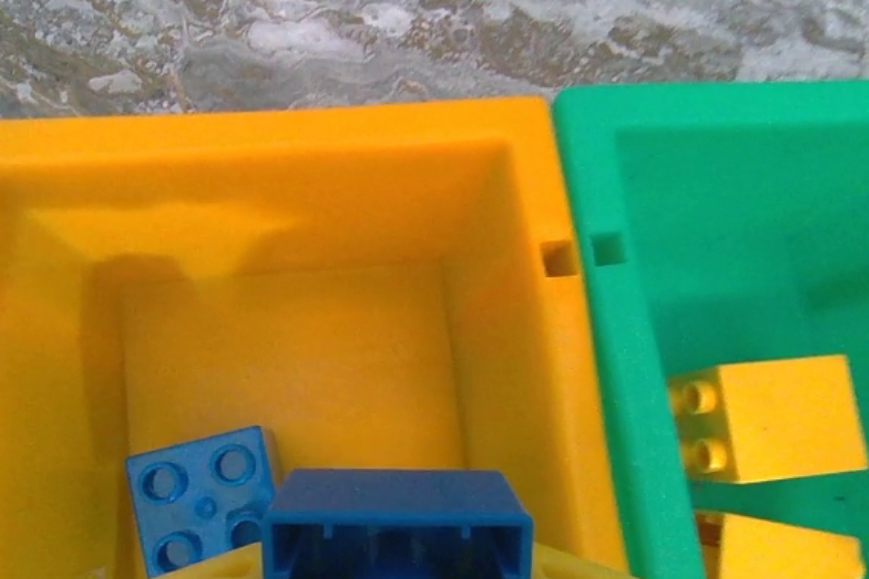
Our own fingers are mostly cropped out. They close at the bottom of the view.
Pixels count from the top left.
| jaw tip to the yellow lego seen at (762, 420) distance | 121 mm |
| end effector aim correction toward the yellow bin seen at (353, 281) | 13 mm to the left, then 11 mm up |
| approach-axis distance from the fingertips to the yellow bin | 109 mm |
| the blue lego seen at (397, 572) fingertip range | 21 mm |
